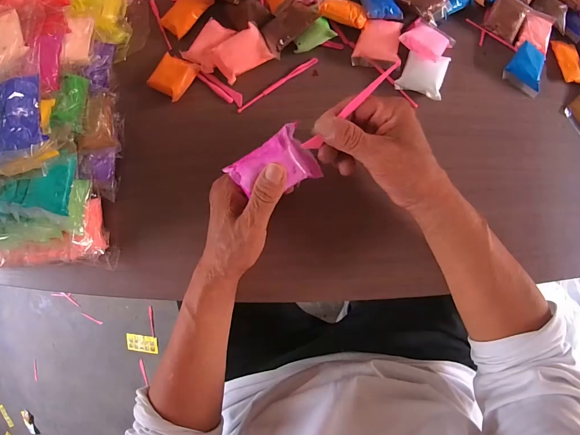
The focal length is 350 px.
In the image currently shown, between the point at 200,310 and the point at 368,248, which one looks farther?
the point at 368,248

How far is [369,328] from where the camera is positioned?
47.5 centimetres

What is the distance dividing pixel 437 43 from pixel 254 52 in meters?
0.204

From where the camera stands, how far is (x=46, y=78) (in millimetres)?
249

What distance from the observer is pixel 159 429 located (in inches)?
11.24

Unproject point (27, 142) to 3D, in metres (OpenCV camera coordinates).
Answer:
(-0.206, -0.058, 0.211)

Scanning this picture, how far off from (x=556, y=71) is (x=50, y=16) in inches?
23.47

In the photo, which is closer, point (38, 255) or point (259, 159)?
point (259, 159)

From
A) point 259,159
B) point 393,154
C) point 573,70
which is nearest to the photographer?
point 393,154

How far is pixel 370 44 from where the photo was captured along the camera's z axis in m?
0.342

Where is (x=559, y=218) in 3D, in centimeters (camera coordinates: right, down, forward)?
(31.6, 0.1, 32.1)

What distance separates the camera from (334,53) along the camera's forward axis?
1.189 ft

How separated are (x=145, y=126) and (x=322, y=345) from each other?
366 mm

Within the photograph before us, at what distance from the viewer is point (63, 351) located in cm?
103.9

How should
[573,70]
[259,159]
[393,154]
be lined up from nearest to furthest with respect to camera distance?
[393,154] → [259,159] → [573,70]

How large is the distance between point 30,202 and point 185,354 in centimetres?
21.4

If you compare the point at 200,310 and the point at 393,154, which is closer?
the point at 393,154

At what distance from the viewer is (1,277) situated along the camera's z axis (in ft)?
1.278

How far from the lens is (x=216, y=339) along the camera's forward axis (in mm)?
324

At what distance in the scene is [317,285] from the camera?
0.360 metres

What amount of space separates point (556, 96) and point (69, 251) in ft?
2.035

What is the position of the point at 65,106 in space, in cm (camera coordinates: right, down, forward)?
(-21.8, -10.7, 27.4)

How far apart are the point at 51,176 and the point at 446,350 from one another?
51.7 centimetres
